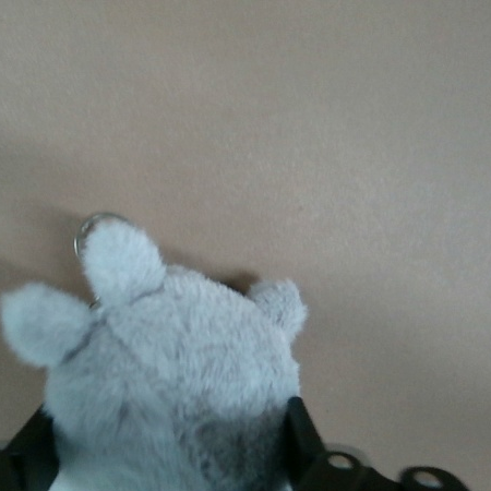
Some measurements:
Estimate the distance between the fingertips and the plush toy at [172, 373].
around 49 millimeters
